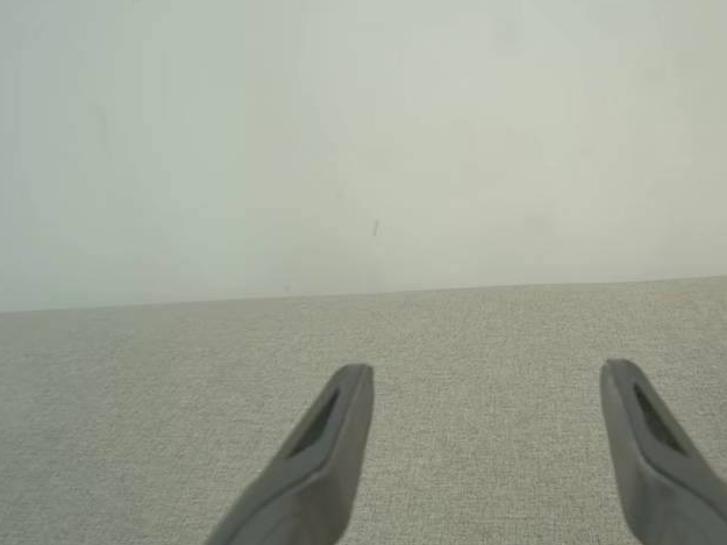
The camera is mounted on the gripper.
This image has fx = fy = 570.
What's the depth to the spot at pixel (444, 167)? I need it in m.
About 0.623 m
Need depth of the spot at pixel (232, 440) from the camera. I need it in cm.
About 32.7 cm
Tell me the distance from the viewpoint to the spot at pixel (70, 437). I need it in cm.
About 36.1 cm
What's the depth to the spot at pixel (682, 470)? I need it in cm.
About 7.1 cm
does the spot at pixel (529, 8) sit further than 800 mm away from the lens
No
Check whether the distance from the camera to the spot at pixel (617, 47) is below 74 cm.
Yes
